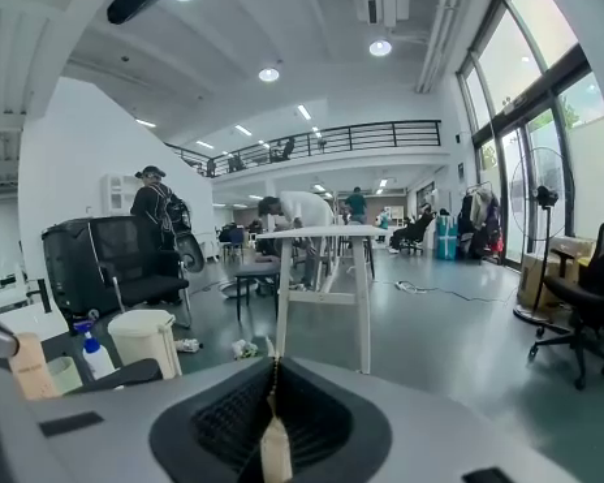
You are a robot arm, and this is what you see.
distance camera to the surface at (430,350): 101 cm
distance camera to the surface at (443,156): 442 cm
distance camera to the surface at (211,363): 94 cm
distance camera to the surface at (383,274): 281 cm
